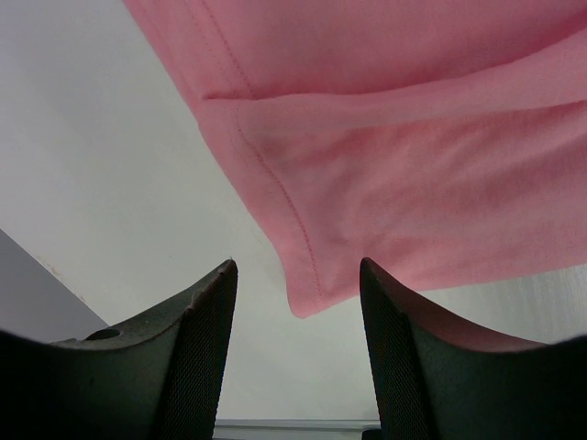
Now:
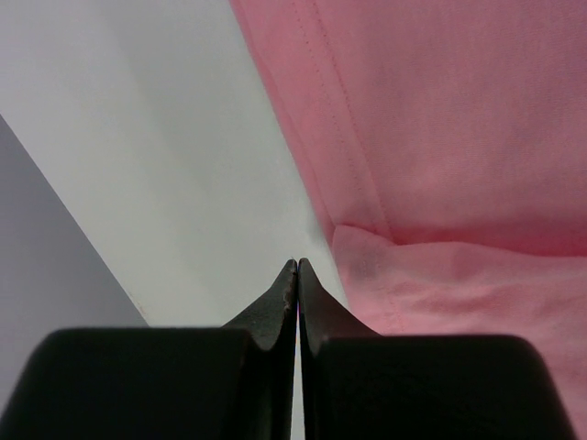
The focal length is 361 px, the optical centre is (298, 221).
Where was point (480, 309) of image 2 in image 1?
[349, 157]
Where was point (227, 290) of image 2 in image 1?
[129, 217]
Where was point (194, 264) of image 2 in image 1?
[89, 197]
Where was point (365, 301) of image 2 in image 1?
[249, 178]
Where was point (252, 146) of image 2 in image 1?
[103, 35]
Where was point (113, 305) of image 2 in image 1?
[23, 276]
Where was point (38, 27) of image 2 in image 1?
out of view
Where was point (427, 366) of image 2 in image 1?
on the gripper
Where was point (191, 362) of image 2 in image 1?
on the gripper
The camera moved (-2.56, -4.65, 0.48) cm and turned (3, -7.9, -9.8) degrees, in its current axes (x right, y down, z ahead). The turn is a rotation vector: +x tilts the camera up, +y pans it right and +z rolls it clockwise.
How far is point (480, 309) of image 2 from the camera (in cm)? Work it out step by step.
Match in image 1: (349, 157)
Lens distortion: small
Without the rotation = (349, 157) rotated by (-3, 7.9, 9.8) degrees = (409, 189)
Shift in y = 189 − 309 = -120 px
Pixels from centre = 189 − 221 = -32 px
Depth = (focal length × move down − pixels from centre × move ahead) ÷ shift = (361 × (-4.65) − (-32) × 0.48) ÷ (-120) = (-1678.65 − (-15.36)) ÷ (-120) = -1663.29 ÷ (-120) = 13.9 cm
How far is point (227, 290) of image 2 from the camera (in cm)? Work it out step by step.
Match in image 1: (129, 217)
Lens distortion: small
Without the rotation = (129, 217) rotated by (-3, 7.9, 9.8) degrees = (188, 212)
Shift in y = 212 − 290 = -78 px
Pixels from centre = 212 − 221 = -9 px
Depth = (focal length × move down − pixels from centre × move ahead) ÷ shift = (361 × (-4.65) − (-9) × 0.48) ÷ (-78) = (-1678.65 − (-4.32)) ÷ (-78) = -1674.33 ÷ (-78) = 21.5 cm
